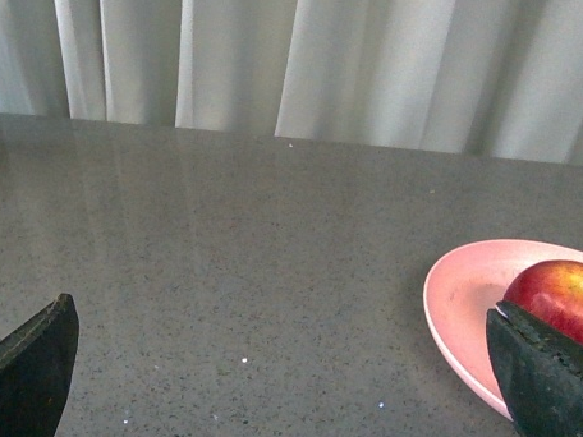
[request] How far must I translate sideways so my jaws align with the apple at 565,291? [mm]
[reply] 232 mm to the right
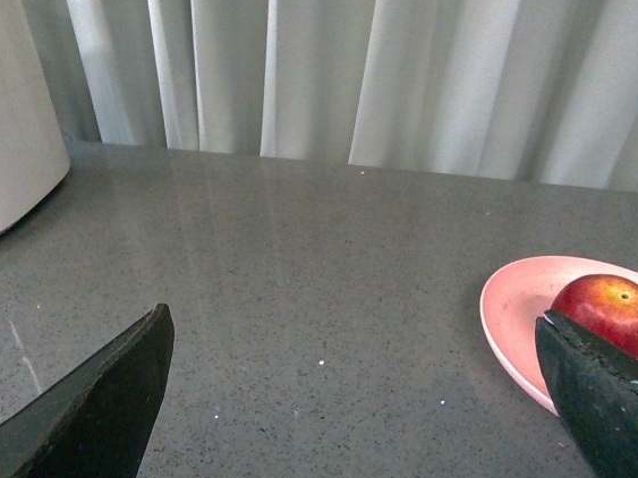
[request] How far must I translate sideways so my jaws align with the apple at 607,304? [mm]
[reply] 233 mm to the right
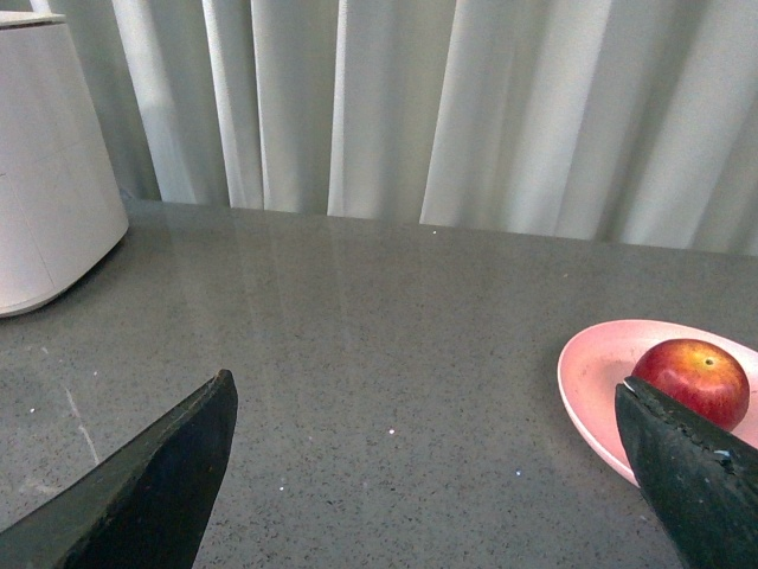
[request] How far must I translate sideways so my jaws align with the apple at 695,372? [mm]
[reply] 235 mm to the right
